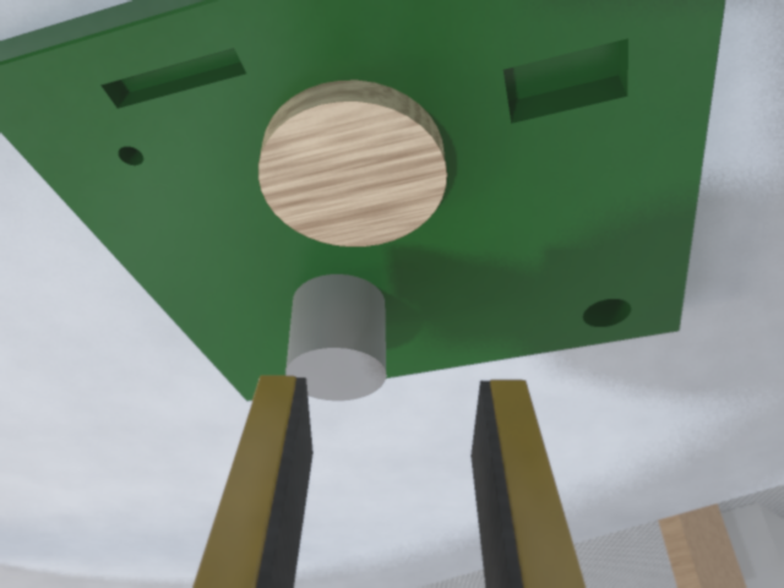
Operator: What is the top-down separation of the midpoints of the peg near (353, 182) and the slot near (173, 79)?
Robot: 1.5 inches.
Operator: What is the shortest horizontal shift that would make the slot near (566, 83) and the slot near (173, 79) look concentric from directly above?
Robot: 2.9 inches.
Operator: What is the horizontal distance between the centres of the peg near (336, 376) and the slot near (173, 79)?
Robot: 2.9 inches.
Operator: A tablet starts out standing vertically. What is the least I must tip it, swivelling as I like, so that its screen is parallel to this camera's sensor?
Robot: 39 degrees.
